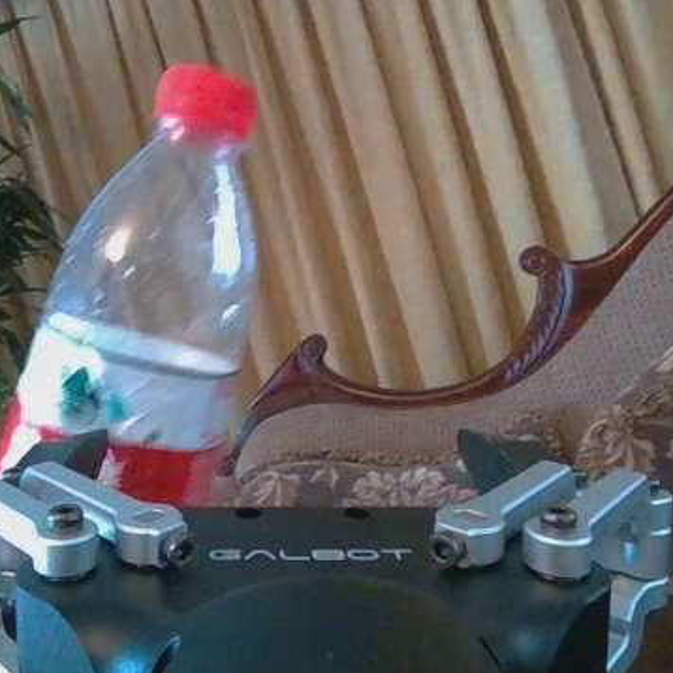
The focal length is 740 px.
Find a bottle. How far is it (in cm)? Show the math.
Pixel: (138, 343)
Opposite edges: (63, 256), (249, 315)
Span in pixels = √((249 − 63)² + (315 − 256)²) = 195 px
Real span ≈ 5.9 cm
Depth = focal length × real span ÷ span in pixels = 740 × 5.9 ÷ 195 = 22.4 cm
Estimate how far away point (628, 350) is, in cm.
147.7
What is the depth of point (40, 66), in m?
2.712
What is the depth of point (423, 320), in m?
2.238
